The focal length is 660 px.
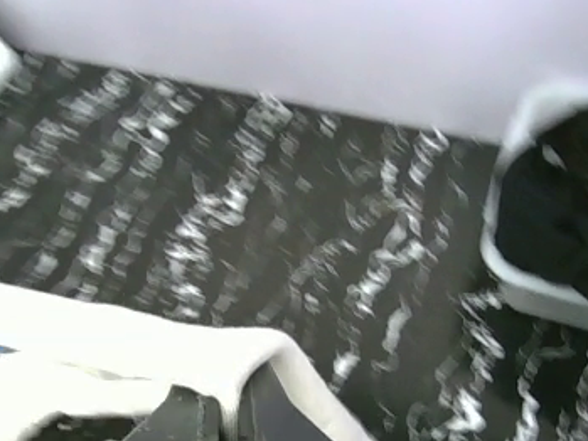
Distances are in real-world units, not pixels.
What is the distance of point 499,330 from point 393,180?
222 millimetres

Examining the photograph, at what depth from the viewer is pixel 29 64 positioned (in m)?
0.991

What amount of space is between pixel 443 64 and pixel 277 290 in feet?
1.041

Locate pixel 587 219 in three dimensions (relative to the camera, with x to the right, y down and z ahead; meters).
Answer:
(0.243, 0.001, 0.570)

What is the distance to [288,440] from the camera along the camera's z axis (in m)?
0.088

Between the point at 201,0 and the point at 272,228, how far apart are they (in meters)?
0.295

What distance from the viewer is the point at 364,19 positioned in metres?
0.763

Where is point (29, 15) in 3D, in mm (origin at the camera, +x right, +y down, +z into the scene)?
(-384, -296, 950)

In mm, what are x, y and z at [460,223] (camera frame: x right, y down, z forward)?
(186, 4, 763)

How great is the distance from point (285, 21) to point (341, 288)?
1.070ft

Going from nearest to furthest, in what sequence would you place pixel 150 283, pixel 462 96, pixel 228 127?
pixel 150 283, pixel 462 96, pixel 228 127

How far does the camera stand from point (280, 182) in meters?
0.815

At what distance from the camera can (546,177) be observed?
0.671m

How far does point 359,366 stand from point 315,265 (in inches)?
5.16

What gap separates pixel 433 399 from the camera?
637 millimetres

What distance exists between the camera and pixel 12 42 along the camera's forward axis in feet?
3.320

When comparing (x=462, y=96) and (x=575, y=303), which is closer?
(x=575, y=303)

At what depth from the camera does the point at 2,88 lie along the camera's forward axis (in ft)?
3.119

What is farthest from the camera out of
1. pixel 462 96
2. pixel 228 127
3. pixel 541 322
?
pixel 228 127

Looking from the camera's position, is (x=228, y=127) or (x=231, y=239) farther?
(x=228, y=127)

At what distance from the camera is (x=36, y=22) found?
957mm

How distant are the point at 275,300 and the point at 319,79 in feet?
1.000

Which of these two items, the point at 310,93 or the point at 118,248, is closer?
the point at 118,248
